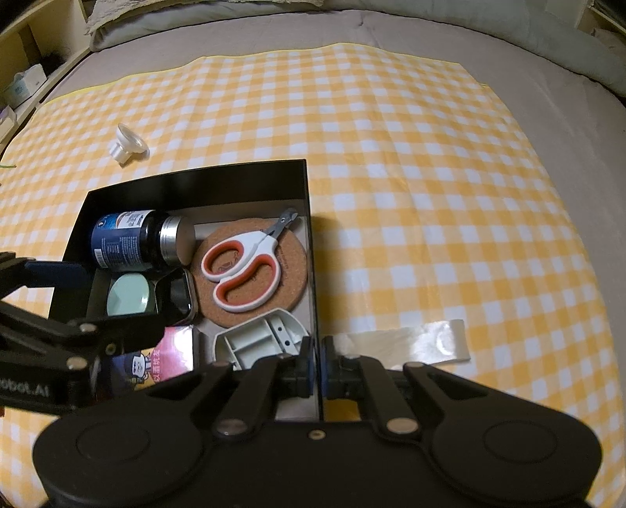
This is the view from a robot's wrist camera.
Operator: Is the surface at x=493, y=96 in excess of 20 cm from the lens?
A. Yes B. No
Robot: A
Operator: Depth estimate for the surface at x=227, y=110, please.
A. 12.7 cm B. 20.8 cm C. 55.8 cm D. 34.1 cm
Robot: D
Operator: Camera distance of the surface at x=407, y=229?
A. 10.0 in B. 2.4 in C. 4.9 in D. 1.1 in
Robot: A
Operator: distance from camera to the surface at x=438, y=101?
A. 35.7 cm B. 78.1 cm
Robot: A
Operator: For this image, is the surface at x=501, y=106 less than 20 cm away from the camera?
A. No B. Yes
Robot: A
